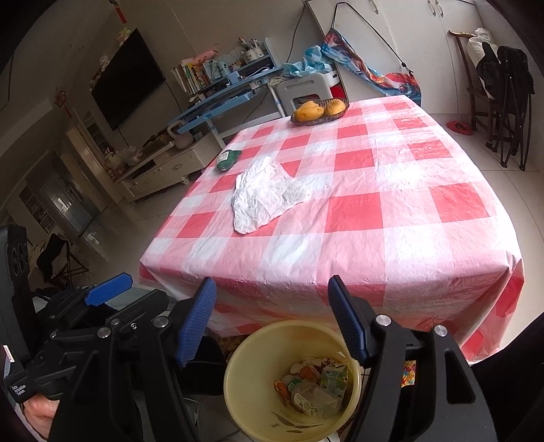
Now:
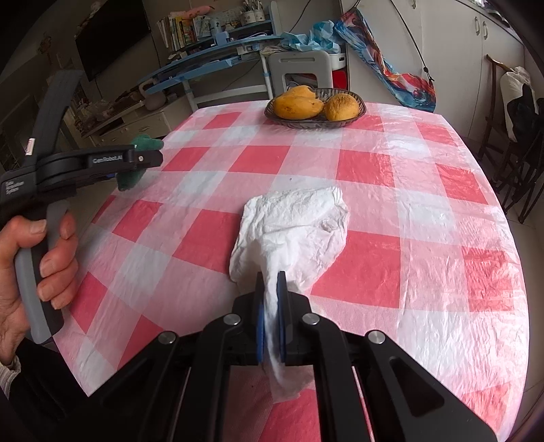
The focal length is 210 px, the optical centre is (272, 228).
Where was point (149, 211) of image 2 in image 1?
[235, 176]
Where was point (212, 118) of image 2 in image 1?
[255, 132]
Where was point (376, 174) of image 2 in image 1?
[357, 132]
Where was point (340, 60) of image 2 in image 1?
[334, 77]
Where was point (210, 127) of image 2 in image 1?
[256, 137]
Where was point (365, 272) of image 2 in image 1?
[356, 160]
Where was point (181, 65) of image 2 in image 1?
[204, 105]
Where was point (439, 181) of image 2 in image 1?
[394, 125]
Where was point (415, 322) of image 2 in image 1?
[385, 168]
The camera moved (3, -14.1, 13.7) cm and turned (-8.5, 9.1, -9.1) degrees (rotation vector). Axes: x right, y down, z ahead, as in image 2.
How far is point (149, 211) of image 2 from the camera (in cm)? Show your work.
Match in image 1: (235, 176)
Lens distortion: too large to triangulate
Depth by eye ≈ 19.9 cm
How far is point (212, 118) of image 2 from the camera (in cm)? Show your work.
Match in image 1: (255, 132)
Lens distortion: too large to triangulate
Depth by eye ≈ 33.0 cm
